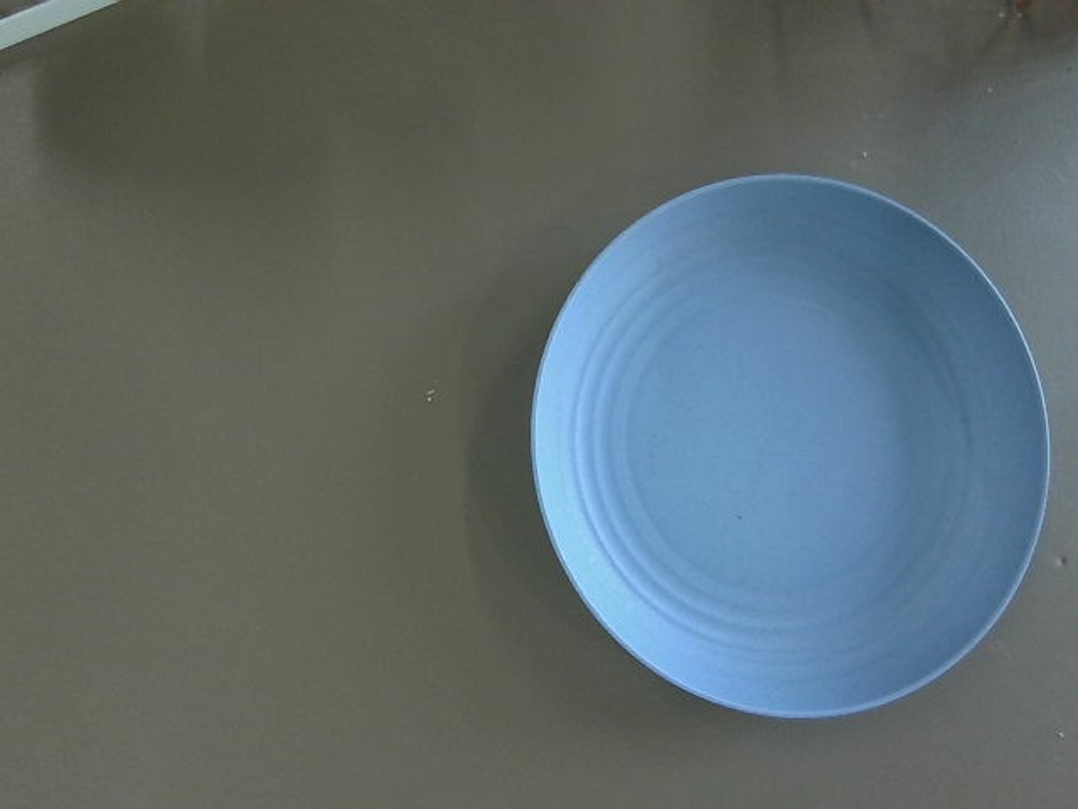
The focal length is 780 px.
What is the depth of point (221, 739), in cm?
30.9
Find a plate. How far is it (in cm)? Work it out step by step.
Position in the image: (792, 445)
Opposite edges: (790, 176), (790, 717)
Span in pixels = 717 - 176 = 541 px
True span ≈ 22.4 cm
Depth = focal length * true span / span in pixels = 780 * 22.4 / 541 = 32.3 cm
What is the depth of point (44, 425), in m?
0.312
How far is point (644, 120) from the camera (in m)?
0.358
